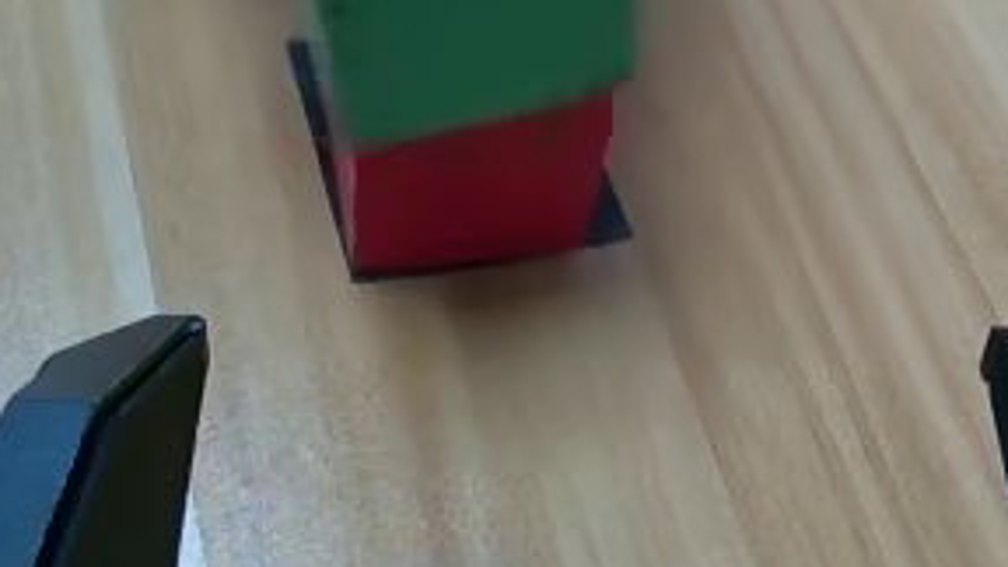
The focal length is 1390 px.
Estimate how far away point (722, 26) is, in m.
0.265
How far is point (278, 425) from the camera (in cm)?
21.5
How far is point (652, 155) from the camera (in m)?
0.248
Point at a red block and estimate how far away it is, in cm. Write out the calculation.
Location: (505, 190)
Endpoints: (341, 190), (600, 177)
Span in pixels = √((600 − 341)² + (190 − 177)²) = 259 px
Physical span ≈ 4.1 cm
Depth = focal length × physical span ÷ span in pixels = 1390 × 4.1 ÷ 259 = 22.0 cm
